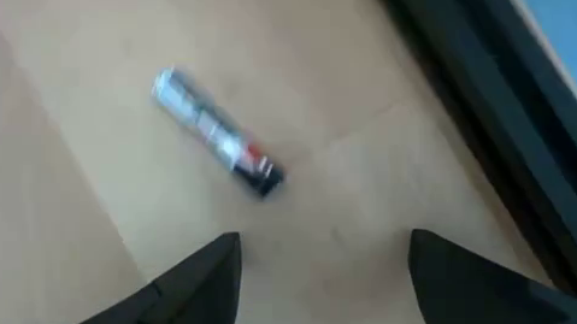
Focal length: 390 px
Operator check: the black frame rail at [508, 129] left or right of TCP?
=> Easy: right.
